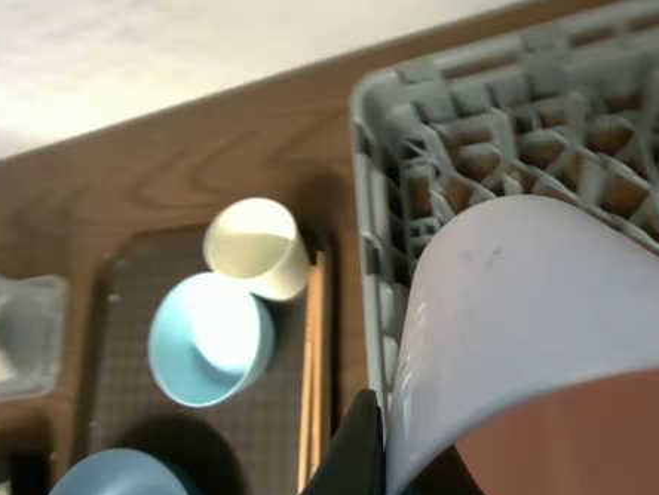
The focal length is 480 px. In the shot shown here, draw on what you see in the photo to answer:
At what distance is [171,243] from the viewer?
1.848 ft

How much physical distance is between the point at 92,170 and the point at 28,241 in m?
0.127

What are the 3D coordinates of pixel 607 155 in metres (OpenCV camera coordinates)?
(0.231, -0.077, 0.376)

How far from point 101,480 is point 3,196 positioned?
44.2cm

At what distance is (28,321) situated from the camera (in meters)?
0.625

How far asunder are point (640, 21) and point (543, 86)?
0.269ft

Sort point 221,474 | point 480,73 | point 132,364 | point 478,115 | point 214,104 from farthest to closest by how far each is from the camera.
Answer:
1. point 214,104
2. point 132,364
3. point 221,474
4. point 478,115
5. point 480,73

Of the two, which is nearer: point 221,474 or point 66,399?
point 221,474

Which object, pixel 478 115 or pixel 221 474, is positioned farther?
pixel 221 474

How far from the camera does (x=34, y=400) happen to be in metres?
0.590

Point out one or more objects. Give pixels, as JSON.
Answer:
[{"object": "pink cup", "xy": [581, 330]}]

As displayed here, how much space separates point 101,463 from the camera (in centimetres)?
47.1

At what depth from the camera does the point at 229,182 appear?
1.817 feet

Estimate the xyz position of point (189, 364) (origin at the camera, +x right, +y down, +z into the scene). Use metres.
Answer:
(-0.136, 0.116, 0.490)

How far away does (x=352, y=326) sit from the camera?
445 millimetres

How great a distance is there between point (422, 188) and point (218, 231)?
0.184 meters

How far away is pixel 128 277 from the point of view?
1.890 feet

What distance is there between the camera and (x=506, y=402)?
2.37 inches
